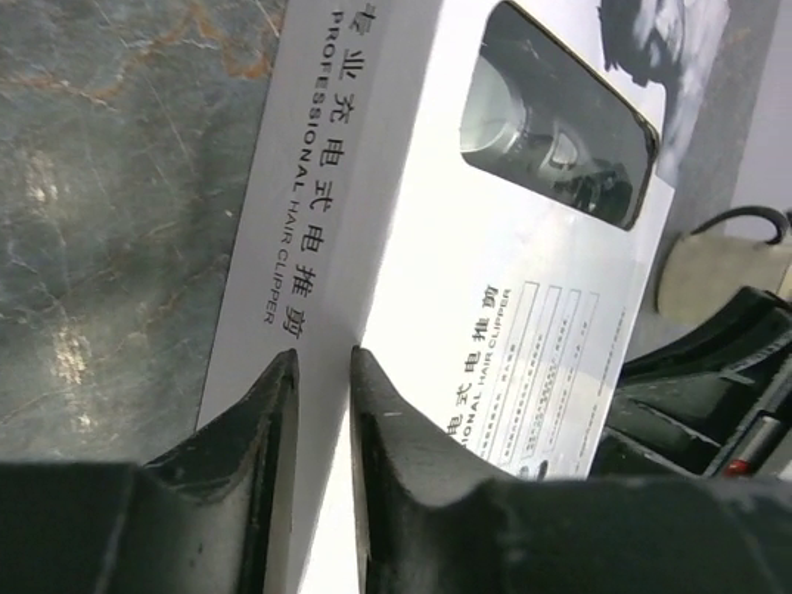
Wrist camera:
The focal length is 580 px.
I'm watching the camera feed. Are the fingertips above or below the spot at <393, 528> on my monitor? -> Above.
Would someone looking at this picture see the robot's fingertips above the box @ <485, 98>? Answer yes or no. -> No.
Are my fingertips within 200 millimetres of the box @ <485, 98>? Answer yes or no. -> Yes.
